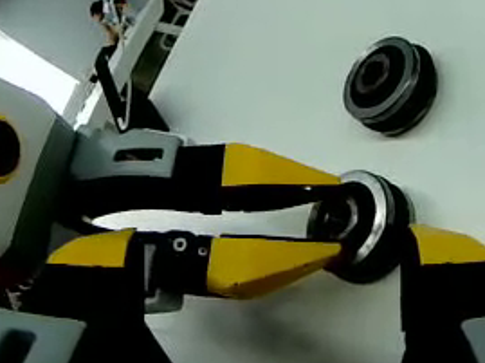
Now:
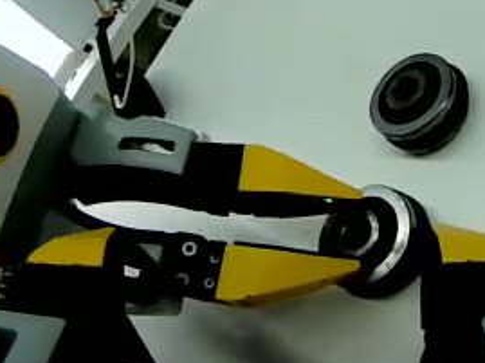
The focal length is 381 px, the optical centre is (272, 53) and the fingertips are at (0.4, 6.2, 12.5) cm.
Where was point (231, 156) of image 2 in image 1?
[214, 155]
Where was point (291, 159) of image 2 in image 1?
[268, 153]
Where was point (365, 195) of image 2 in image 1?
[343, 181]
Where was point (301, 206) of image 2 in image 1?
[285, 197]
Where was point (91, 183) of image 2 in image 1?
[92, 196]
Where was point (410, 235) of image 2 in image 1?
[387, 215]
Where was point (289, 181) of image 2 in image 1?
[268, 173]
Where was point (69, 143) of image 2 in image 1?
[69, 161]
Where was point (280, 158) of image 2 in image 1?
[258, 152]
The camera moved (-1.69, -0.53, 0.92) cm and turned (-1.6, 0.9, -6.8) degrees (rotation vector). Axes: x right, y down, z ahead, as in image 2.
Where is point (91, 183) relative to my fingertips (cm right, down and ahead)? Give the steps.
In image 1: (92, 196)
Lens distortion: too large to triangulate
Estimated depth: about 14.6 cm
Right of the camera: about -7.9 cm
Down from the camera: about 5.7 cm
Offset = (right, down, depth) - fingertips = (-7.9, 5.7, 14.6) - (0.4, 6.2, 12.5) = (-8.3, -0.5, 2.1) cm
Between the fingers? no
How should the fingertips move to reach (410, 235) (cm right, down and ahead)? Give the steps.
In image 1: (387, 215)
Lens distortion: too large to triangulate
Estimated depth: about 11.2 cm
Right of the camera: about 4.7 cm
Down from the camera: about 6.1 cm
Offset = (right, down, depth) - fingertips = (4.7, 6.1, 11.2) - (0.4, 6.2, 12.5) = (4.3, -0.1, -1.3) cm
Between the fingers? maybe
